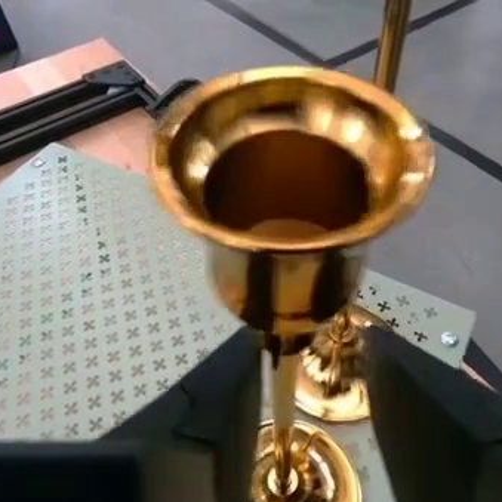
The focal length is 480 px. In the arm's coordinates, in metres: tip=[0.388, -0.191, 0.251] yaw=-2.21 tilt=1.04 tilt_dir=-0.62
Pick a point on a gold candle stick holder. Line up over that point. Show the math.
Gold candle stick holder: at (283, 222)
Going straight down, the gripper lands at: (309, 484)
Offset right in the image: about -0.008 m
Offset up in the image: about 0.009 m
Image right, in the arm's axes = (cos(yaw), sin(yaw)) = (cos(-2.21), sin(-2.21)) = (-0.597, -0.803)
Image up, in the arm's axes = (-sin(yaw), cos(yaw)) = (0.803, -0.597)
Move = offset right * image right + offset up * image up = -0.008 * (-0.597, -0.803) + 0.009 * (0.803, -0.597) = (0.012, 0.001) m
Target = tip + move = (0.388, -0.191) + (0.012, 0.001) = (0.400, -0.190) m
Distance to move = sqrt(0.012^2 + 0.001^2) = 0.012 m
Lined up to begin with (within 0.02 m)? 0.012 < 0.02, so yes
